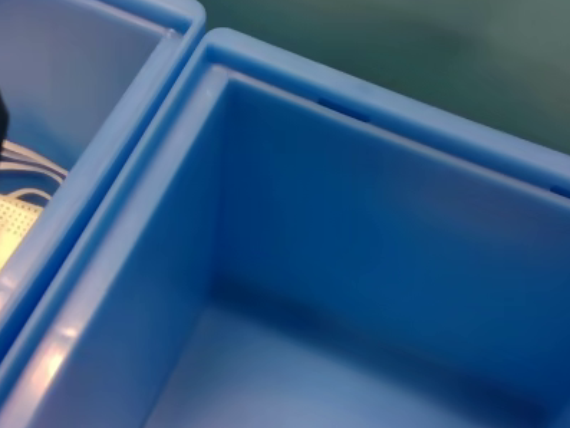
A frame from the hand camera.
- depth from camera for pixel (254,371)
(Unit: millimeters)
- approx. 320 mm
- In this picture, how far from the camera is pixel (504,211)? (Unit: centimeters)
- approx. 24.0 cm
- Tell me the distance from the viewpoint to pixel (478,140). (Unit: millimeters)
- approx. 228 mm
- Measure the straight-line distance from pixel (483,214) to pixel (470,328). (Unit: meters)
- approx. 0.063 m
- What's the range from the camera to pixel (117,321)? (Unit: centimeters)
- approx. 22.4 cm
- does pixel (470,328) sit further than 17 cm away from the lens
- yes
